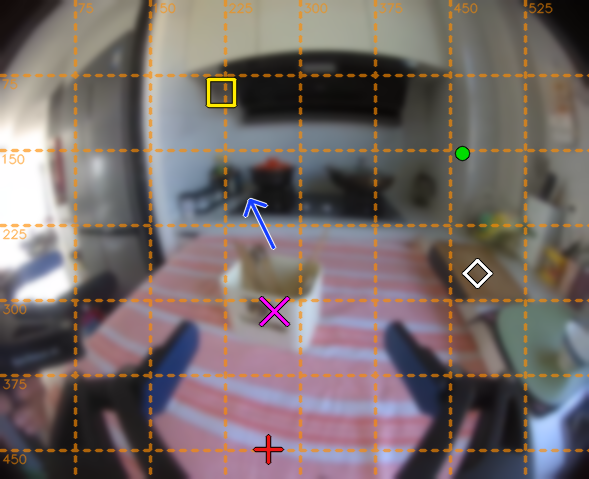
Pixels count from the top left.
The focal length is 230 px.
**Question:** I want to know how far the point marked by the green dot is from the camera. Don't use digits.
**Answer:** Sixty-seven centimetres.

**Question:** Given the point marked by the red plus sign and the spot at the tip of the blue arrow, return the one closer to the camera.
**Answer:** The point marked by the red plus sign.

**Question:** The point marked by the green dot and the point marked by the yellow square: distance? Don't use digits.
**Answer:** One hundred thirty-seven centimetres.

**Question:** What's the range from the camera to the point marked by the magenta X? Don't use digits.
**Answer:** Thirty-five centimetres.

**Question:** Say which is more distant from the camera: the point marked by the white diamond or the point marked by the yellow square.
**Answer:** The point marked by the yellow square.

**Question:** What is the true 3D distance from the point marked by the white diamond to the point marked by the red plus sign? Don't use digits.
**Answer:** Sixty centimetres.

